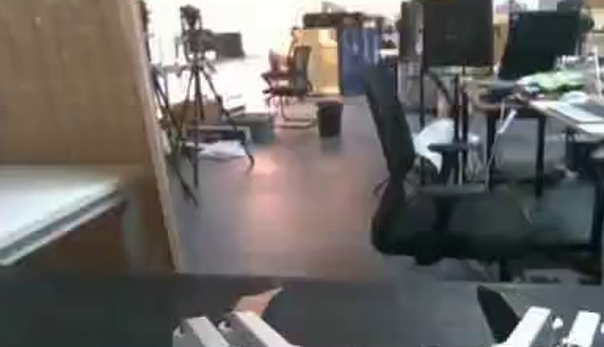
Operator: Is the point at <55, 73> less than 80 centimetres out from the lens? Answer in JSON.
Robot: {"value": false}
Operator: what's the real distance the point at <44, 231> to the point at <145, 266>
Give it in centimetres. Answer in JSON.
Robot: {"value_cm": 41.5}
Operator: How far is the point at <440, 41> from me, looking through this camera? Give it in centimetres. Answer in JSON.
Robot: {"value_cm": 225.7}
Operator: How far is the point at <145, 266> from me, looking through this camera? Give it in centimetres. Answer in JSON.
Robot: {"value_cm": 144.3}
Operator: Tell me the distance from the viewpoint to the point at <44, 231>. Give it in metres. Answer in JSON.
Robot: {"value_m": 1.060}
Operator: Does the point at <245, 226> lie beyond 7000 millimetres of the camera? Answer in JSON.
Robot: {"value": false}
